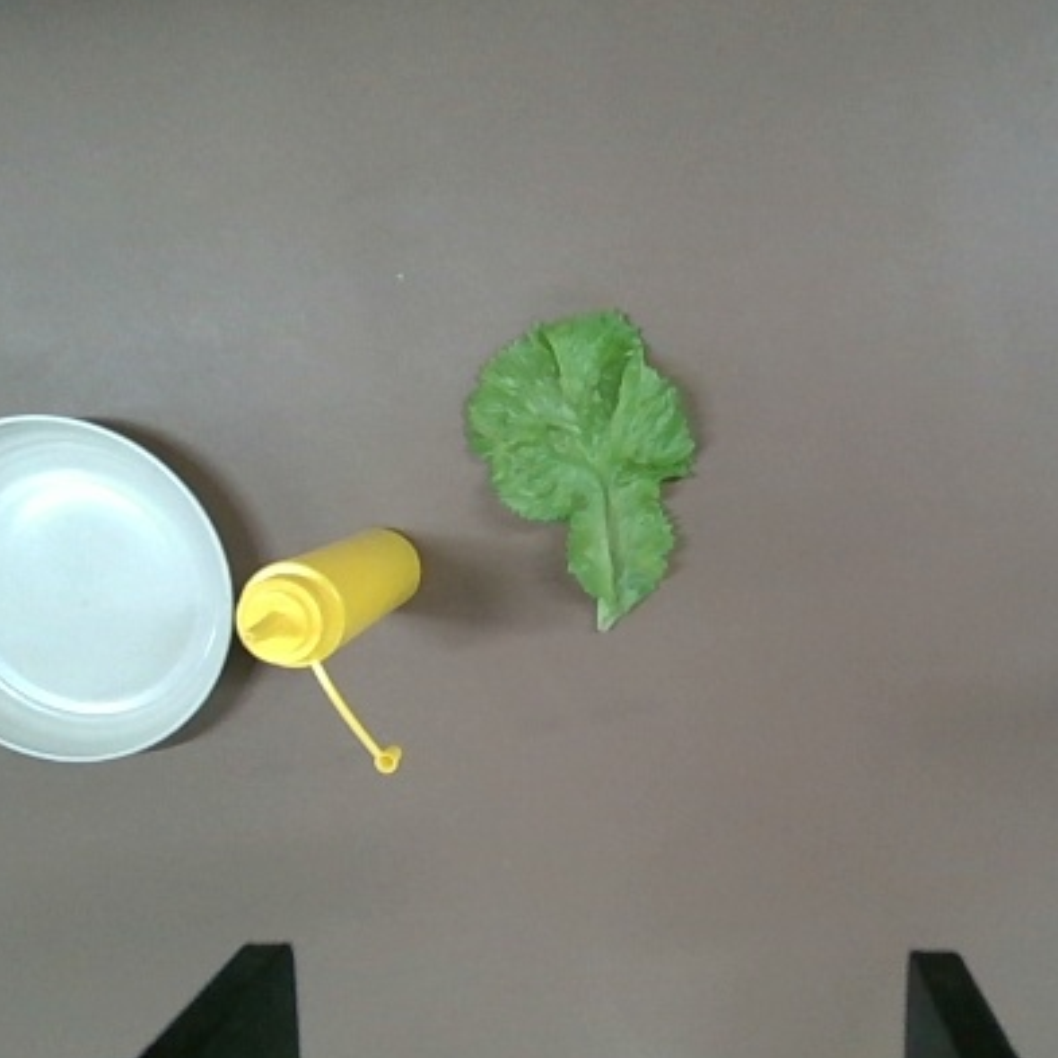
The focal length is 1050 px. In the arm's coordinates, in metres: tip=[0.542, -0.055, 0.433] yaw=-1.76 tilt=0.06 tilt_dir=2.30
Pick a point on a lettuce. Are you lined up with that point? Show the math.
Lettuce: pixel (588, 459)
Going straight down, the gripper lands at: (682, 572)
Gap right in the image ≈ -0.050 m
Gap up in the image ≈ 0.065 m
Image right, in the arm's axes = (cos(yaw), sin(yaw)) = (cos(-1.76), sin(-1.76)) = (-0.188, -0.982)
Image up, in the arm's axes = (-sin(yaw), cos(yaw)) = (0.982, -0.188)
Move = gap right · image right + gap up · image up = -0.050 · (-0.188, -0.982) + 0.065 · (0.982, -0.188) = (0.073, 0.037) m
Target = tip + move = (0.542, -0.055) + (0.073, 0.037) = (0.615, -0.018) m
Length of the move = √(0.073² + 0.037²) = 0.082 m
Lined up (within 0.02 m)? 0.082 ≥ 0.02, so no
